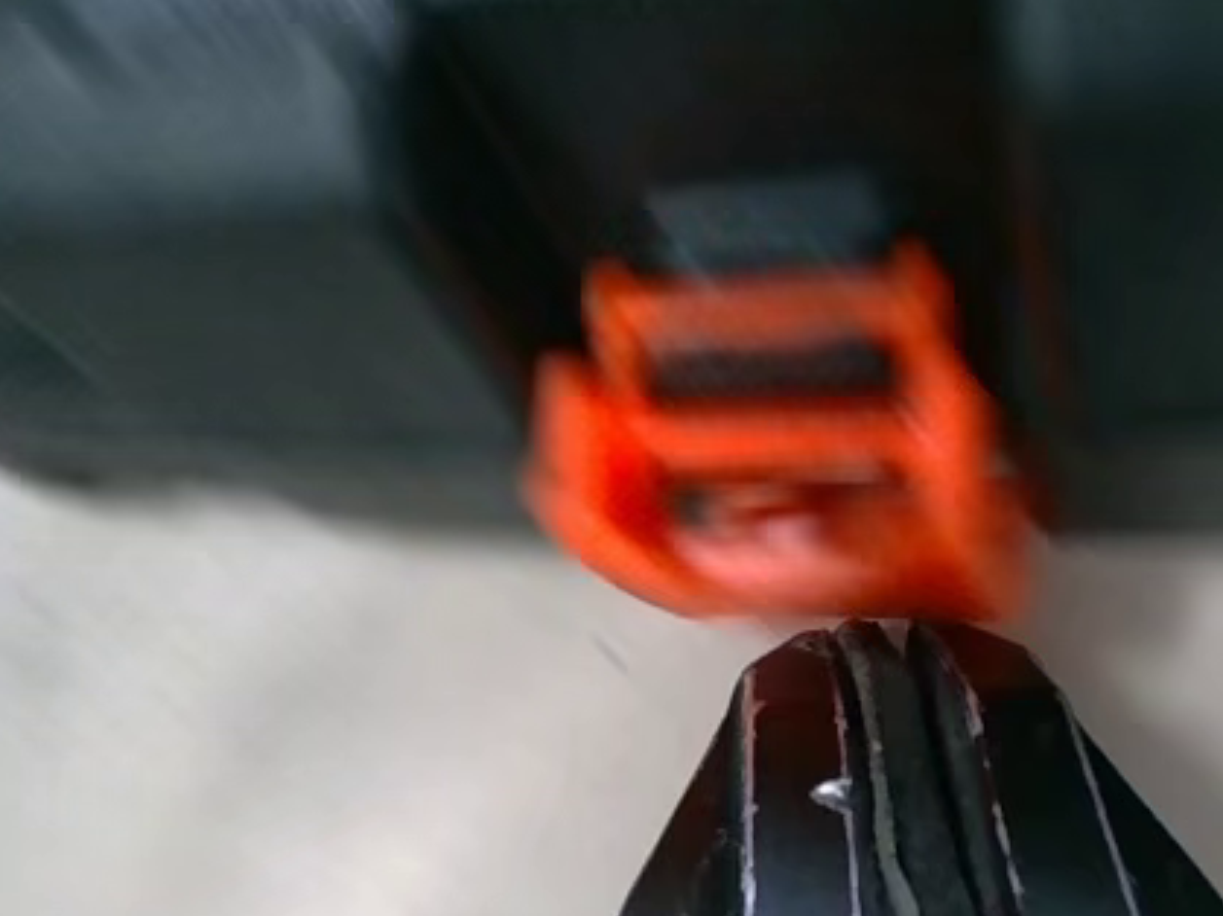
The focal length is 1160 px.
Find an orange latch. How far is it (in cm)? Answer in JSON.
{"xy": [772, 441], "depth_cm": 7.4}
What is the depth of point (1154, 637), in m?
0.09
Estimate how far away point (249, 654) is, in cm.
12.6
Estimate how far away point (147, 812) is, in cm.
12.2
